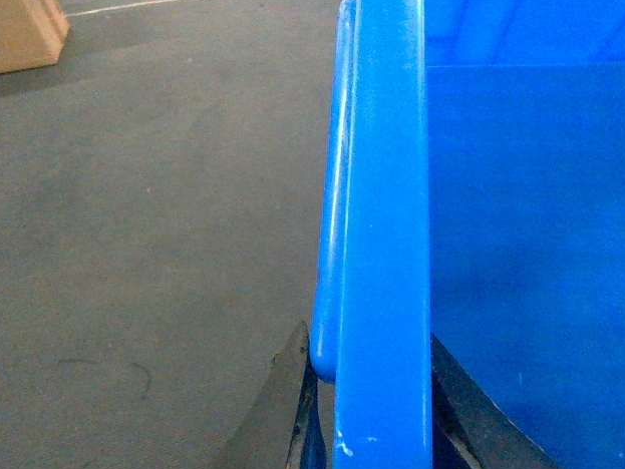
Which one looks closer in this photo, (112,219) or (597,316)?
(597,316)

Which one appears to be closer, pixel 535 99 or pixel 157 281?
pixel 535 99

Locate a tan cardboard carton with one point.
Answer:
(25, 28)

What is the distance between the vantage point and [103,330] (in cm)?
40.0

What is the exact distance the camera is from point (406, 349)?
6.4 centimetres

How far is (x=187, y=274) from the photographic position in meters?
0.44

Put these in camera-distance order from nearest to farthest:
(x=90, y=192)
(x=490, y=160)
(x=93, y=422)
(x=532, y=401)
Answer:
(x=532, y=401)
(x=490, y=160)
(x=93, y=422)
(x=90, y=192)

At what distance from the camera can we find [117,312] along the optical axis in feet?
1.36

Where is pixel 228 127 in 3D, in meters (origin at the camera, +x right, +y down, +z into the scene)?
(-0.133, -0.169, 0.645)

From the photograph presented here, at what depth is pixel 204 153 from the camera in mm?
602

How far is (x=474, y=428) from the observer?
6.5 cm

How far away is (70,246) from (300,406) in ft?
1.67

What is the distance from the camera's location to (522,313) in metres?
0.22

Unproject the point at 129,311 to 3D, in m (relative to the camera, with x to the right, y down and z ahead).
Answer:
(-0.186, 0.079, 0.415)

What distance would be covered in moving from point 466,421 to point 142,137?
2.224ft

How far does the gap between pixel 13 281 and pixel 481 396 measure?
21.04 inches

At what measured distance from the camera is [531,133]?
0.25m

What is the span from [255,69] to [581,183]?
65.1 centimetres
